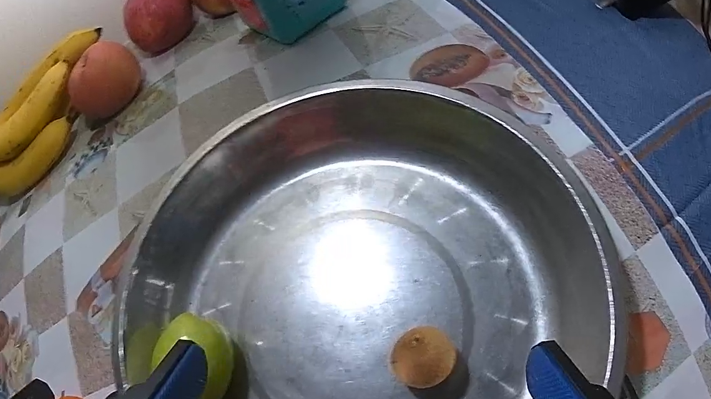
If a robot wrongly reported which side of the green apple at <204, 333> the small brown round fruit at <422, 356> is on, what did it report, left or right? -> Left
If your gaze crosses the photo side to side and lands on the small brown round fruit at <422, 356> earlier than the green apple, which edge is it heading toward, left or right? -> Left
